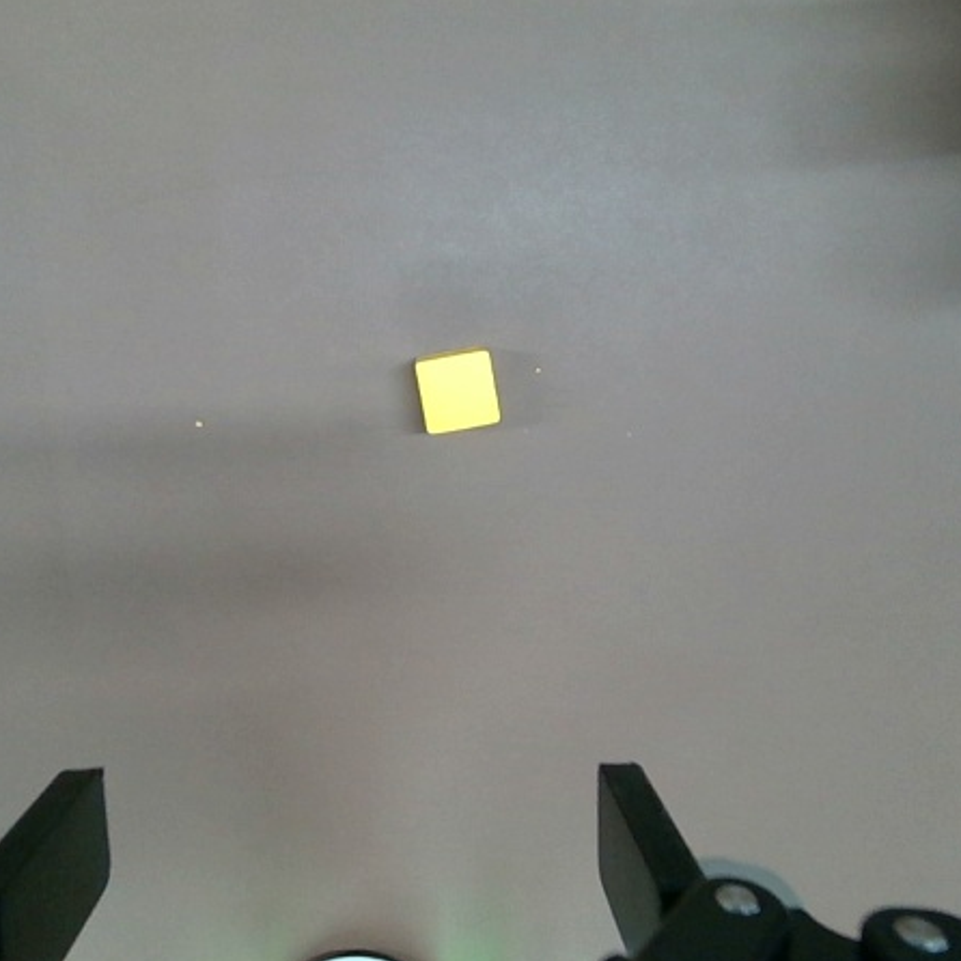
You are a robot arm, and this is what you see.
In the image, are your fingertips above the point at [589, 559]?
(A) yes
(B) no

B

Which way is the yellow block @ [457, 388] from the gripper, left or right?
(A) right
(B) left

A

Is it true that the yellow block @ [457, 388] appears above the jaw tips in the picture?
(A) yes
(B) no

A

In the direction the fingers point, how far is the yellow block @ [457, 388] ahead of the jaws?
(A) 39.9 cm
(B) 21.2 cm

A

